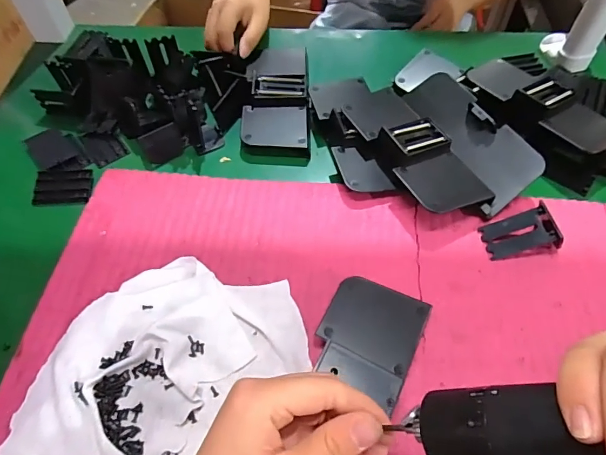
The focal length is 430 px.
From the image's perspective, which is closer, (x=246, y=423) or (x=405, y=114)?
(x=246, y=423)

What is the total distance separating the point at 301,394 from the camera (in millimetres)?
216

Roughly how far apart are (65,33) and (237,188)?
0.350 m

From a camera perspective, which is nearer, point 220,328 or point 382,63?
point 220,328

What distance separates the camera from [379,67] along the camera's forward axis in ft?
1.690

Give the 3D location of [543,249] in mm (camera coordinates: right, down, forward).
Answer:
(212, 19, 375)

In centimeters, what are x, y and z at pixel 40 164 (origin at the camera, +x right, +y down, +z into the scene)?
(-27.2, -6.5, 44.0)

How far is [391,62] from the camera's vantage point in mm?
520

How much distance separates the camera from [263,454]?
203 mm

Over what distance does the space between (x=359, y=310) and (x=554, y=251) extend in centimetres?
18.8

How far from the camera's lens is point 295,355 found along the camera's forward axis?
1.066 ft

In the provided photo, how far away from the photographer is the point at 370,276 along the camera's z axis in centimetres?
36.3

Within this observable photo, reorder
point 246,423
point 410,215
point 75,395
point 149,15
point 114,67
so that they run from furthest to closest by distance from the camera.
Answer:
point 149,15
point 114,67
point 410,215
point 75,395
point 246,423

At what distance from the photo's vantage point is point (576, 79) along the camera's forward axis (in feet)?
1.623

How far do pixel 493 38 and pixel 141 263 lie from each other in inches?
20.05

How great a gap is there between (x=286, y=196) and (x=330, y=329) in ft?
0.475

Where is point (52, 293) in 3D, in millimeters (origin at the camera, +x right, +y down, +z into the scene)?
(-210, 55, 356)

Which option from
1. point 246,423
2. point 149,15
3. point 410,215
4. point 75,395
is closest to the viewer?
point 246,423

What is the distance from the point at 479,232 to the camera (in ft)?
1.258

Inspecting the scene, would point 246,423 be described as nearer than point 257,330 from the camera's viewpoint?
Yes

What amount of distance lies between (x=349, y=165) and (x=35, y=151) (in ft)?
1.088

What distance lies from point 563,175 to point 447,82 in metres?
0.149

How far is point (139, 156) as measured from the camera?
0.443 metres
